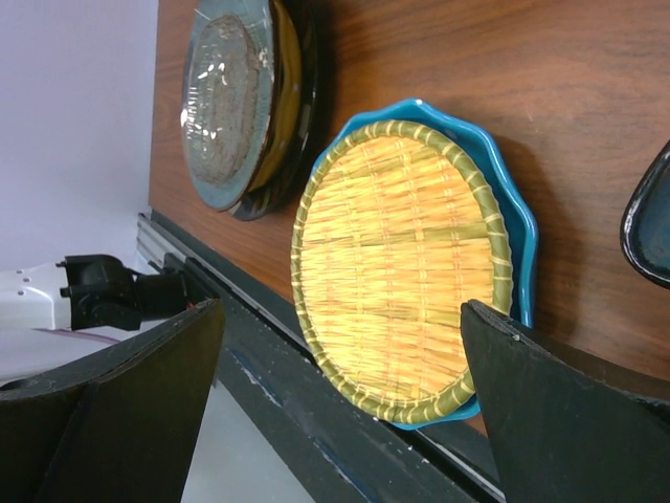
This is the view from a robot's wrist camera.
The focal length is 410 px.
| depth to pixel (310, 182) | 0.294m |
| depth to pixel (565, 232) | 0.194m |
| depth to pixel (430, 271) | 0.232m |
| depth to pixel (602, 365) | 0.086m |
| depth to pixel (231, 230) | 0.479m |
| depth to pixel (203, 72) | 0.392m |
